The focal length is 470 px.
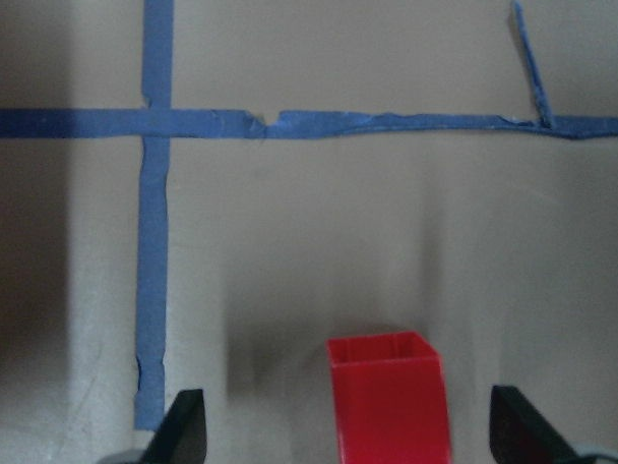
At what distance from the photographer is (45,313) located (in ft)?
0.530

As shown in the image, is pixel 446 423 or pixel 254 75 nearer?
pixel 446 423

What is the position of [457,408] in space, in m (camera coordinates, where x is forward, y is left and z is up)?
(0.163, -0.052, -0.061)

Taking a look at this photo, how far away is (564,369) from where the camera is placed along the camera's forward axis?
0.534 feet

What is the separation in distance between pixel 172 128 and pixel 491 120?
0.111m

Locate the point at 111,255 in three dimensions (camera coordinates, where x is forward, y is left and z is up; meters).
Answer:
(0.162, 0.068, -0.008)

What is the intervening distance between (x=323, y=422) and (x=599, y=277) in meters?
0.108

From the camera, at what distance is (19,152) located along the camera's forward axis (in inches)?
6.35

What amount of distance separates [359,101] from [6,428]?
0.165 meters

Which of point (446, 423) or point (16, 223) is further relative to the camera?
point (16, 223)

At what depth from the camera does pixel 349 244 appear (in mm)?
162

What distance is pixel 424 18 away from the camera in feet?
0.533

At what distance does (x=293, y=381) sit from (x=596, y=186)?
0.125 metres

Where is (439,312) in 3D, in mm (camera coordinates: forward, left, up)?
(163, -45, -28)

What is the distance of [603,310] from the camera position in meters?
0.163

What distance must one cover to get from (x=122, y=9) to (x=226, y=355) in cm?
12.5

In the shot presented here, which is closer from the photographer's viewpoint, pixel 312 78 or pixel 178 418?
pixel 178 418

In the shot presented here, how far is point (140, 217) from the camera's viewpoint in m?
0.162

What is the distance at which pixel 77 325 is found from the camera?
0.162 m

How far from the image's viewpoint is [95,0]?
0.162 m

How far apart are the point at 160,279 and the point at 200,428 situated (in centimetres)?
5.1
